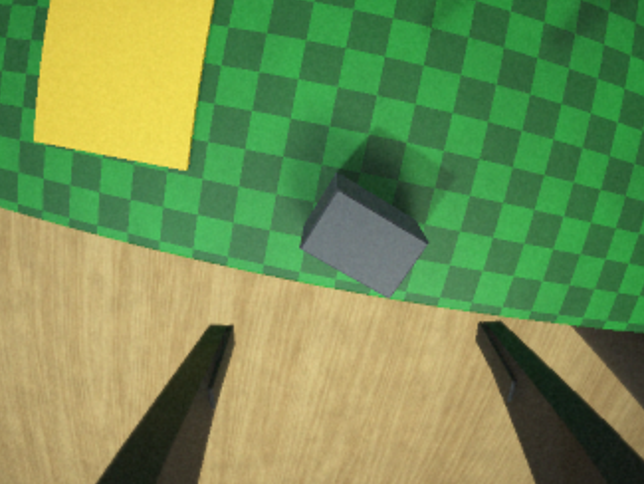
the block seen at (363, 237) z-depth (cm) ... 21.8
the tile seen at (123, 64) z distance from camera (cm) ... 22.8
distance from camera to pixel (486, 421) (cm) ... 104.9
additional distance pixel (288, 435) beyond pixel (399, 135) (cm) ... 82.6
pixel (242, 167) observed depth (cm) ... 24.9
